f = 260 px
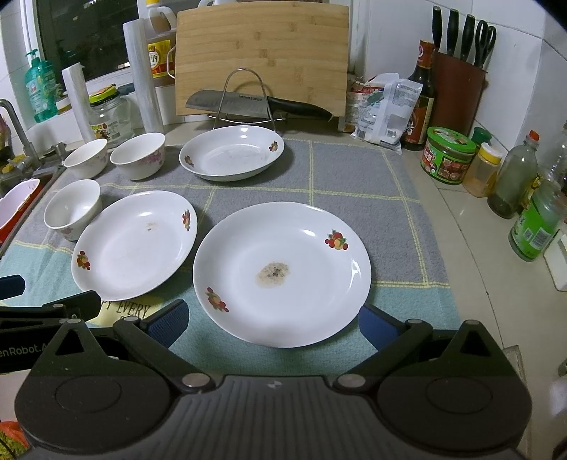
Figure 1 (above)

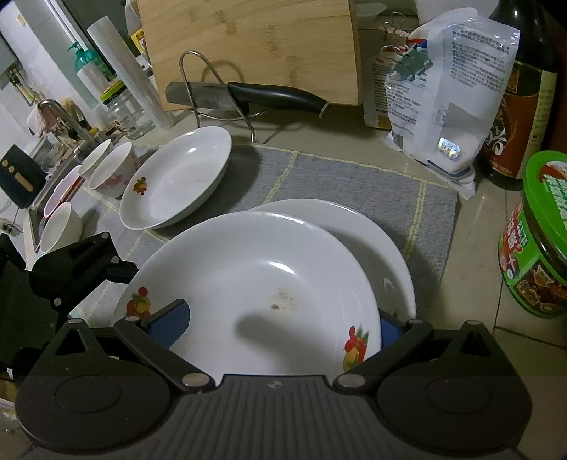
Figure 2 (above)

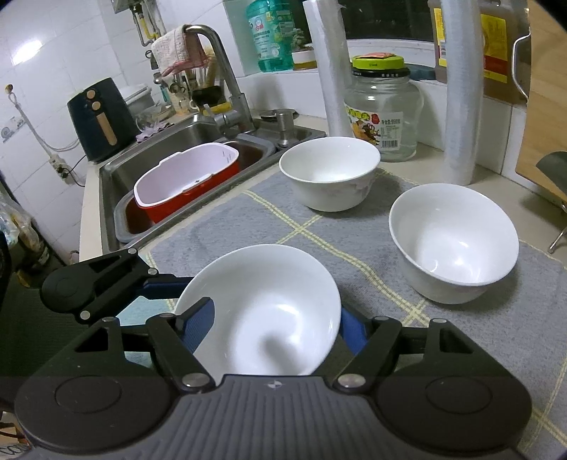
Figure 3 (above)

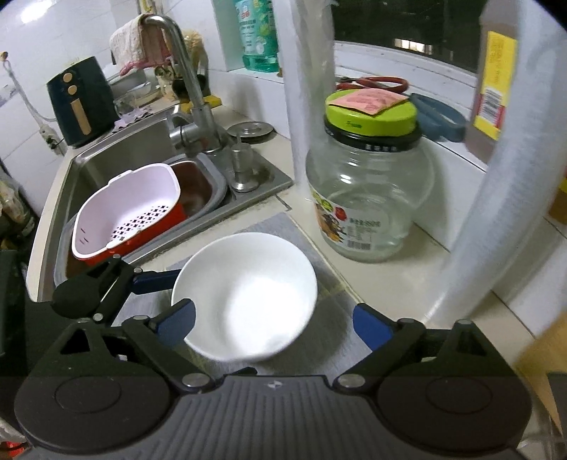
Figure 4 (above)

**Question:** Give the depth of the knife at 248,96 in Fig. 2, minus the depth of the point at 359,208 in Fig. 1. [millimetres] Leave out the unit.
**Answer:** -92

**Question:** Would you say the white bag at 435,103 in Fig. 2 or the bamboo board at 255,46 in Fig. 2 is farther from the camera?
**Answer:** bamboo board

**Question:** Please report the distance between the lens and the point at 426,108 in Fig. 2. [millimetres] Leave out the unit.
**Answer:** 174

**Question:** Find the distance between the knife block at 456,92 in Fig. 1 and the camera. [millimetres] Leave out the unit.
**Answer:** 367

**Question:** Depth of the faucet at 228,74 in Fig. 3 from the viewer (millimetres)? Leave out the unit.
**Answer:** 474

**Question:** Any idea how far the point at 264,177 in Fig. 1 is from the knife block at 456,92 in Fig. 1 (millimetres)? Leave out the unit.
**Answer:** 428

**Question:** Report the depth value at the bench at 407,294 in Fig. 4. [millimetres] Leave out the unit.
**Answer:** 222

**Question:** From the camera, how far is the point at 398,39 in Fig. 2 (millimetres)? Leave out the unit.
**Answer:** 183

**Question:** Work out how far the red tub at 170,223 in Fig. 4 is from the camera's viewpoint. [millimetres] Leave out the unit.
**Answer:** 336

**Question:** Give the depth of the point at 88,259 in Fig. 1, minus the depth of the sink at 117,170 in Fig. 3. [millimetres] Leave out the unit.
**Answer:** -450

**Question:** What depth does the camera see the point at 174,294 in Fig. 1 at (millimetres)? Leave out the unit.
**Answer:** 274

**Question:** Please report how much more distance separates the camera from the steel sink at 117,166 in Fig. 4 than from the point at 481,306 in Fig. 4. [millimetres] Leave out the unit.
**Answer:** 507

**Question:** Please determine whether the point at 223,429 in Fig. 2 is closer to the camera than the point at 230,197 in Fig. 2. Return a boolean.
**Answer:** True

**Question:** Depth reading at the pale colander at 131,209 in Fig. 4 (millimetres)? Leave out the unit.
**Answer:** 456

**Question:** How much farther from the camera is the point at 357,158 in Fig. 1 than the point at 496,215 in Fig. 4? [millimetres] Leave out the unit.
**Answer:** 339

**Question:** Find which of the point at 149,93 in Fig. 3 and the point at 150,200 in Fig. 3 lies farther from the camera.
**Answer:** point at 149,93 in Fig. 3

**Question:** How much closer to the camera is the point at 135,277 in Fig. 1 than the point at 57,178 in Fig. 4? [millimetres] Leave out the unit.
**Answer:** 282

